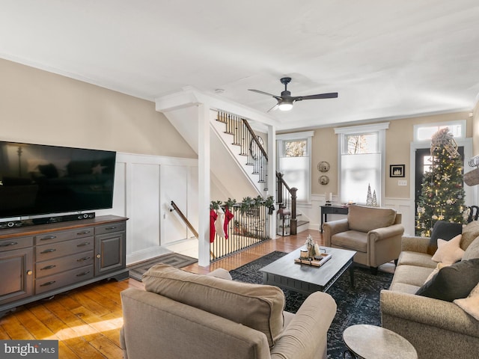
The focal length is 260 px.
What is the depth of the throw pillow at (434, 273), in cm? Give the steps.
Edges: (423, 284), (448, 263)
True span ≈ 29.2 cm
Span in pixels = √((448 − 423)² + (284 − 263)²) = 33 px
Depth = focal length × true span / span in pixels = 260 × 29.2 / 33 = 230.1 cm
